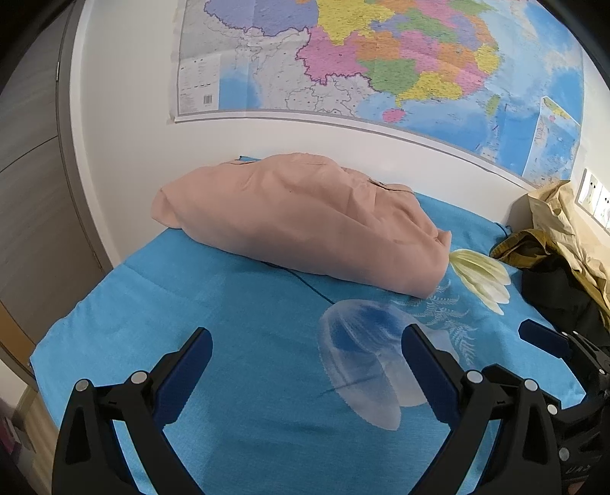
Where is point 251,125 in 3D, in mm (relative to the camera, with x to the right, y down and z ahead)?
(-112, -274, 424)

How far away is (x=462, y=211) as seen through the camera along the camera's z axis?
373mm

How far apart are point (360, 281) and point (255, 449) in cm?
19.4

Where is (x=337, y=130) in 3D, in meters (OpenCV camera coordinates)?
(0.059, -0.231, 0.381)

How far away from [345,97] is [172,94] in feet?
1.438

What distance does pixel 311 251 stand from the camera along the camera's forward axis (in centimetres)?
24.4

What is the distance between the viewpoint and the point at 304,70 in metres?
0.321

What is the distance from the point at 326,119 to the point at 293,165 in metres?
0.174

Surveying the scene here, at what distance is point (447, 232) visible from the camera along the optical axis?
296 mm

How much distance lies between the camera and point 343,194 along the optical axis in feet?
0.789

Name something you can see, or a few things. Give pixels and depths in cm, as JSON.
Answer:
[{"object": "blue flowered cloth", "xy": [229, 305], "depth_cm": 22.4}, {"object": "large map", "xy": [381, 65], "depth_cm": 27.4}, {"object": "folded peach-pink garment", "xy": [301, 225], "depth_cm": 24.3}]

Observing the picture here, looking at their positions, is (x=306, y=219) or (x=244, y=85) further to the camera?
(x=244, y=85)

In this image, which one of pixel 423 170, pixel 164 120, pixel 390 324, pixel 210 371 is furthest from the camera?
pixel 164 120

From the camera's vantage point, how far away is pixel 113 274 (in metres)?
0.224

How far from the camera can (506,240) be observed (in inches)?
12.76

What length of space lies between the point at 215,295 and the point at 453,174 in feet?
1.402

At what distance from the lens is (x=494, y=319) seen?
216mm

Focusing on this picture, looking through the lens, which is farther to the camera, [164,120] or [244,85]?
[164,120]
